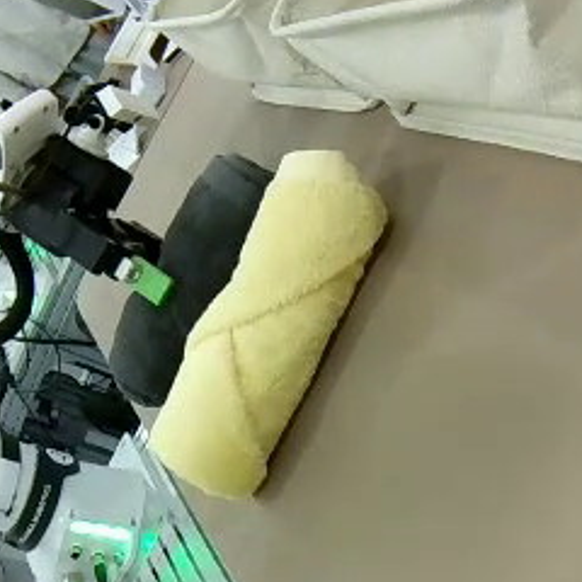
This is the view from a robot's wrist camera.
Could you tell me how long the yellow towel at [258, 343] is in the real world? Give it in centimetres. 21.9
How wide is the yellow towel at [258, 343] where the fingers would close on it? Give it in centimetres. 7.3
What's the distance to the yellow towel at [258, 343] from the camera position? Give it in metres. 0.529
